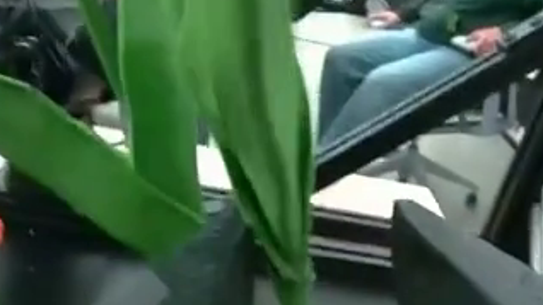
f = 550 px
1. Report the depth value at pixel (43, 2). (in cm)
36
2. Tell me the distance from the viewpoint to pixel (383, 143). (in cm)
37
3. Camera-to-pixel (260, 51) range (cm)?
9
